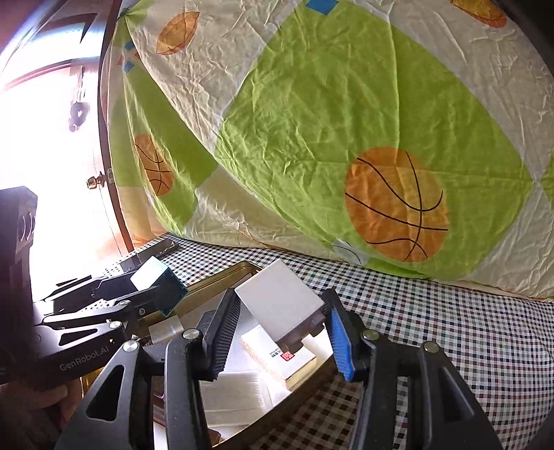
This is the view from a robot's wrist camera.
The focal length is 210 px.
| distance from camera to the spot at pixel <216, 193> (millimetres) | 406 |
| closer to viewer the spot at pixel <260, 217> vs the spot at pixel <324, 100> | spot at pixel <324, 100> |
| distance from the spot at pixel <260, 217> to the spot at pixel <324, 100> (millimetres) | 234 |
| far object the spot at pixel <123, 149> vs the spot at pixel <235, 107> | spot at pixel <123, 149> |
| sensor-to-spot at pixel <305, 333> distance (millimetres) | 100 |
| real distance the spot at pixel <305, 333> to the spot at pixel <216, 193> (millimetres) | 363 |
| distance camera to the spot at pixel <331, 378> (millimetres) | 186 |
